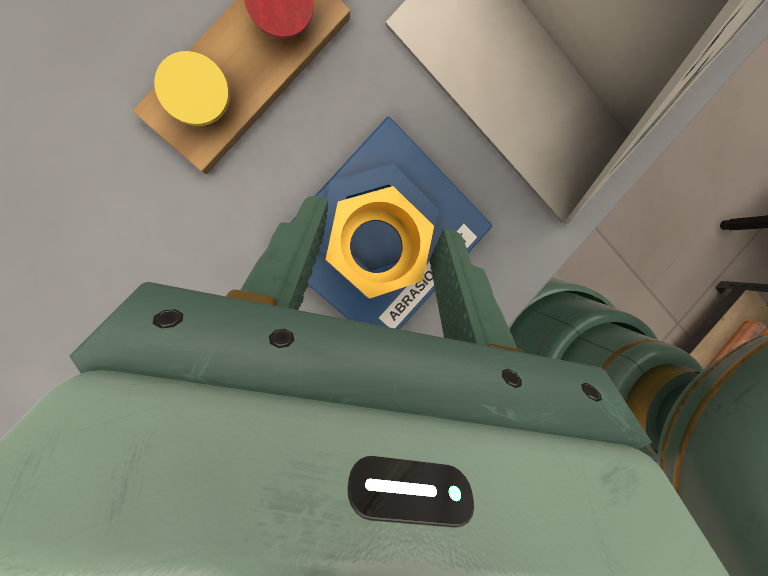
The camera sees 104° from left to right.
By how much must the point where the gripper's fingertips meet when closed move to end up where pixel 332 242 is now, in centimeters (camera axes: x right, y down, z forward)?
(-2.4, 0.7, -0.8)

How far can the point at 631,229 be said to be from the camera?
1.206 m

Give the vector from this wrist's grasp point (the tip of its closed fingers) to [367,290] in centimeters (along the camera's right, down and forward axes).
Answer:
(-0.7, 2.9, -0.5)

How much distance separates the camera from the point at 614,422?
0.065 metres

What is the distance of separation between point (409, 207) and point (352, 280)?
4.6 centimetres

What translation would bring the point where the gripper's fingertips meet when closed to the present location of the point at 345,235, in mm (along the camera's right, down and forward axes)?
(-20, 0, 10)

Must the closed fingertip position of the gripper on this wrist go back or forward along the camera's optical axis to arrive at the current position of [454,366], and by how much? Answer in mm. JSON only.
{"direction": "back", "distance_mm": 85}

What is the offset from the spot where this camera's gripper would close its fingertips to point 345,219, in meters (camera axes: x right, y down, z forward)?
(-0.018, -0.004, -0.007)

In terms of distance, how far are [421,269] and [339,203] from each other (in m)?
0.051

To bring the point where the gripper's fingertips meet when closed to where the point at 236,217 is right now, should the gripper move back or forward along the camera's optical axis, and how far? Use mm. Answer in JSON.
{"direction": "forward", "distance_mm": 51}

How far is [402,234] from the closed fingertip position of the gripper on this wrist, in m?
0.018

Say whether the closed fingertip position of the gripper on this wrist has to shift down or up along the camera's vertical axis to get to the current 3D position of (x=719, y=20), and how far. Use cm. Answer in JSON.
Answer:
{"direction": "up", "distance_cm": 5.6}

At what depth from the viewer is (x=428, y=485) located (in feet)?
0.146

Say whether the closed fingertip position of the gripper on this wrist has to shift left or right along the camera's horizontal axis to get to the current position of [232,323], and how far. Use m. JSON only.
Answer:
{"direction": "left", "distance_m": 0.029}

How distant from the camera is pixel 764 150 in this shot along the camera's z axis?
4.120ft

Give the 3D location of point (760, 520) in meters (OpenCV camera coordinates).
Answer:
(0.256, 0.158, 0.204)

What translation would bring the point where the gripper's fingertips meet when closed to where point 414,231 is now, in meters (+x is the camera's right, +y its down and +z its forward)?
(0.017, -0.001, 0.005)

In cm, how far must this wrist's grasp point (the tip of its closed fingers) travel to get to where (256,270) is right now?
7.4

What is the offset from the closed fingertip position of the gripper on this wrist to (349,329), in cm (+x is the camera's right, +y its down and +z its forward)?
(-0.7, 3.7, -8.5)

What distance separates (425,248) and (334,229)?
45 mm
